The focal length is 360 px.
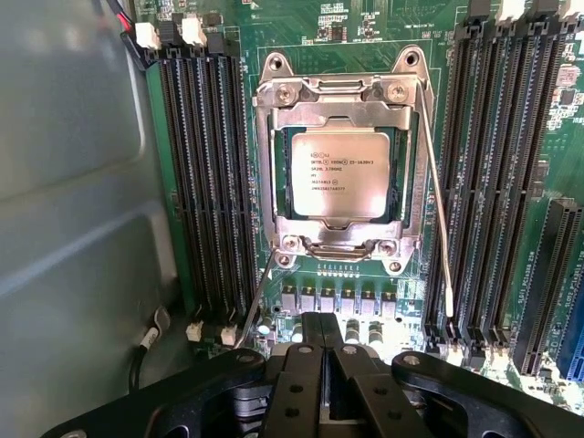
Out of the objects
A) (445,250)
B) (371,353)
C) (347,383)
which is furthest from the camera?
(445,250)

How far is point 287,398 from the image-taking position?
81mm

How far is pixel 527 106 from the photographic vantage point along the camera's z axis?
14.2 centimetres

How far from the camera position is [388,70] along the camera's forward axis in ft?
0.49

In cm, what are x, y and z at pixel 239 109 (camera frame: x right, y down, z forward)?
(-2.3, -5.2, 16.2)

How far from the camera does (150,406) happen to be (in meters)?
0.08

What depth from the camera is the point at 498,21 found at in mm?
123

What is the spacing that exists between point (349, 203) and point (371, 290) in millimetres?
53

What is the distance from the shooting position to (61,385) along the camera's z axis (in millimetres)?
136

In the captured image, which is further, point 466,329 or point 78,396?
point 466,329

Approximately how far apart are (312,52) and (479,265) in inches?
4.87

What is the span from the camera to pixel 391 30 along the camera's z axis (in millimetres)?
143

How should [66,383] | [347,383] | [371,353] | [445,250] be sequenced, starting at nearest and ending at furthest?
[347,383] → [371,353] → [66,383] → [445,250]

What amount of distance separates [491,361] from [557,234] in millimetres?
68

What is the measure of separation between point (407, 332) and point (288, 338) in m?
0.07

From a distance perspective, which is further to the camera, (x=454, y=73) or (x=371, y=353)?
(x=454, y=73)

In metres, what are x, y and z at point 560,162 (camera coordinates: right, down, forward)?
(0.113, -0.025, 0.149)

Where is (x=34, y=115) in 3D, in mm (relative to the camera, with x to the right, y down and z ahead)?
(-84, -35, 115)

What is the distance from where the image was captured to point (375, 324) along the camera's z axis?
19.4 cm

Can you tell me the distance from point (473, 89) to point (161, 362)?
0.666 feet

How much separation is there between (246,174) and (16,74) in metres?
0.09

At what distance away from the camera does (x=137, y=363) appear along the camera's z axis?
7.02 inches

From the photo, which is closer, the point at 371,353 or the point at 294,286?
the point at 371,353
